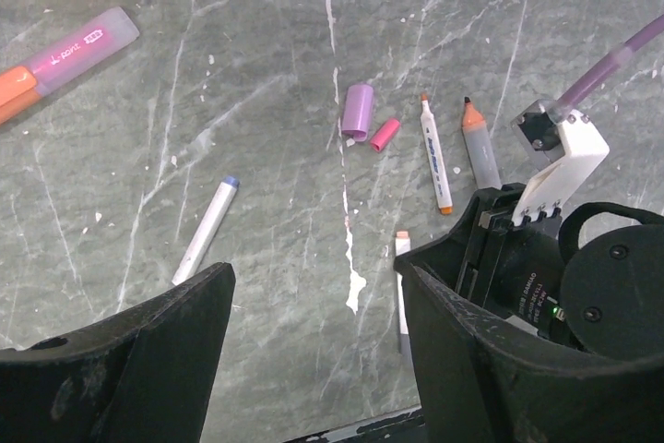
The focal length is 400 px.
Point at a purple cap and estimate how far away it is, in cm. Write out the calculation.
Position in the image: (358, 113)
Edge pixels: (353, 139), (362, 84)
Apparent span = √((362 − 353)² + (139 − 84)²) = 56 px
Real span ≈ 4.5 cm
Depth = focal length × real span / apparent span = 400 × 4.5 / 56 = 32.1 cm
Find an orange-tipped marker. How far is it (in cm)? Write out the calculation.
Position in the image: (428, 119)
Edge pixels: (421, 94), (447, 214)
Apparent span = √((447 − 421)² + (214 − 94)²) = 123 px
Real span ≈ 11.3 cm
Depth = focal length × real span / apparent span = 400 × 11.3 / 123 = 36.7 cm
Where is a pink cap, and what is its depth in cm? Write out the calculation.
Position in the image: (382, 137)
Edge pixels: (373, 147), (398, 120)
Apparent span = √((398 − 373)² + (147 − 120)²) = 37 px
Real span ≈ 3.4 cm
Depth = focal length × real span / apparent span = 400 × 3.4 / 37 = 36.8 cm
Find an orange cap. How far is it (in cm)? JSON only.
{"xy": [7, 94], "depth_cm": 25.1}
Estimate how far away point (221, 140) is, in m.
0.31
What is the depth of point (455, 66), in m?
0.38
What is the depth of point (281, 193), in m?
0.33
